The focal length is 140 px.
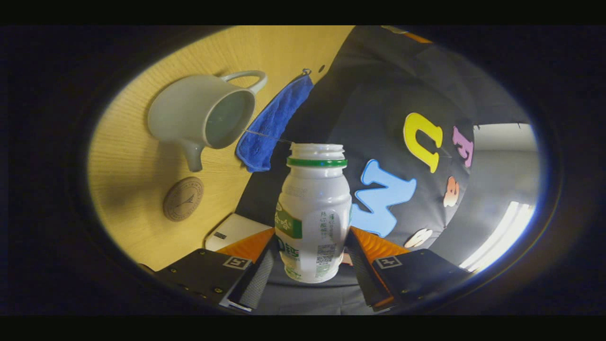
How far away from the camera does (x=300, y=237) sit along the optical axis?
9.8cm

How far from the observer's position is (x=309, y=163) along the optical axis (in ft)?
0.301

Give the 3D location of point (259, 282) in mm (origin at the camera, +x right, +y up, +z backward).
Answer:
(-30, -78, -69)

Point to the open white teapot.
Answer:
(203, 118)

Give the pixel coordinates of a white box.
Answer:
(232,229)

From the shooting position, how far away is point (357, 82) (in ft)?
1.510

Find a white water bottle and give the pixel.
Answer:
(315, 213)

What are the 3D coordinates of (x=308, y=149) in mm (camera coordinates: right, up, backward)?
(3, 25, -94)

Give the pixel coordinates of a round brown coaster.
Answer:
(183, 205)

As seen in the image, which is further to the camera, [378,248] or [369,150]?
[369,150]

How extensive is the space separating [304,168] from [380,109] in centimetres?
61.7

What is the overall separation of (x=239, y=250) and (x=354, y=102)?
0.646 meters

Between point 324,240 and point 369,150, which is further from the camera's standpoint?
point 369,150

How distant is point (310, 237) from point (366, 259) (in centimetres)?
4.6

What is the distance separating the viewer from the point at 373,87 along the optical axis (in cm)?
45.7

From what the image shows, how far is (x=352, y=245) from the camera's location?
0.113m

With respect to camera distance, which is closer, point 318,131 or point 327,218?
point 327,218

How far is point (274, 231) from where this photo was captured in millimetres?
129

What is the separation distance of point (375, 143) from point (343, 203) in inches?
20.47

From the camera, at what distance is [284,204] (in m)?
0.101

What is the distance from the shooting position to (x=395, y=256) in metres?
0.066
